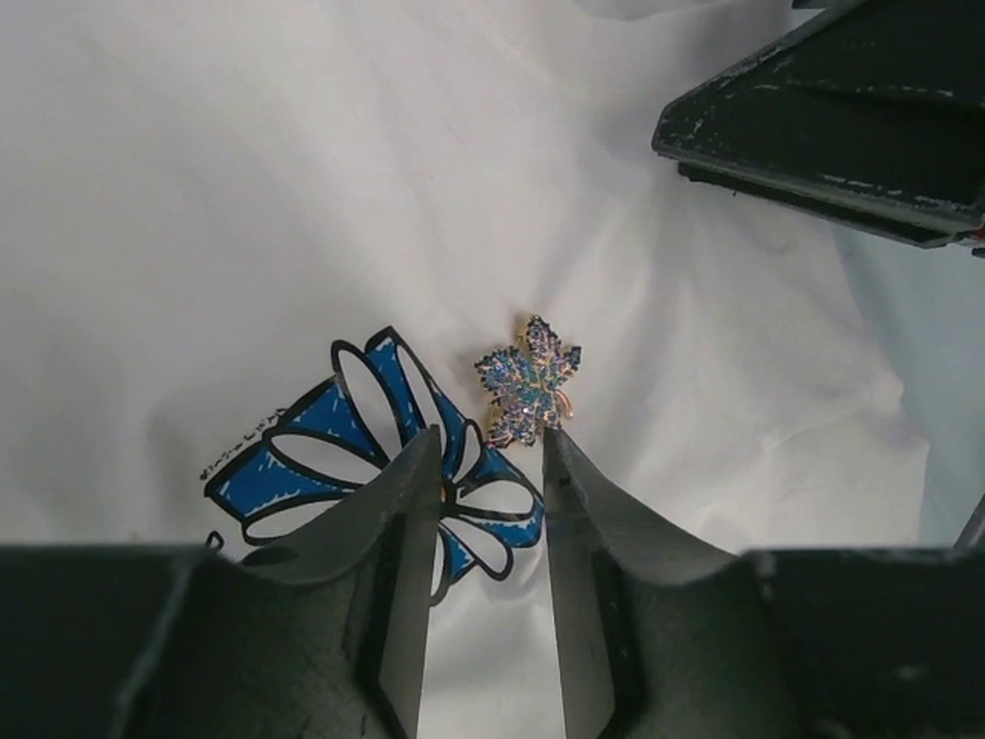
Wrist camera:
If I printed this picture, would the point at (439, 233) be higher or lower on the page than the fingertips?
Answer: Higher
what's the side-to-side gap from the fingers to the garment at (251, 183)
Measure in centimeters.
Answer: Left: 5.7 cm
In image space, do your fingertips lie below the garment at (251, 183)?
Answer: Yes
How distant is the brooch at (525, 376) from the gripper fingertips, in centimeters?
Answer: 3.6 cm
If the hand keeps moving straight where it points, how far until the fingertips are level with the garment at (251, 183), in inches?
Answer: 1.8 in
